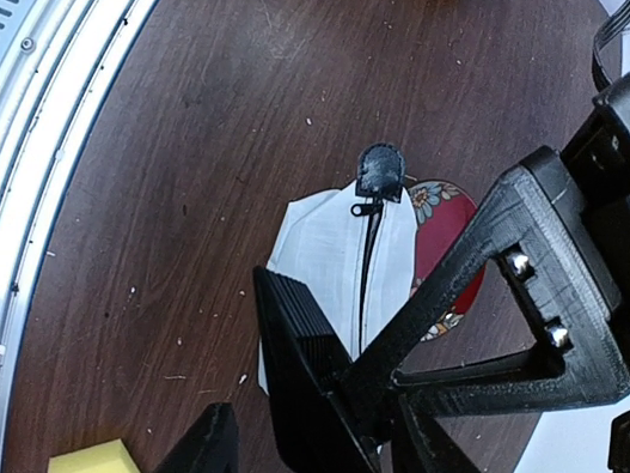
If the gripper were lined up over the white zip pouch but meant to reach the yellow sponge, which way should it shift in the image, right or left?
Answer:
left
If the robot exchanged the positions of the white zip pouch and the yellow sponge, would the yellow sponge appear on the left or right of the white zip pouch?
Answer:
right
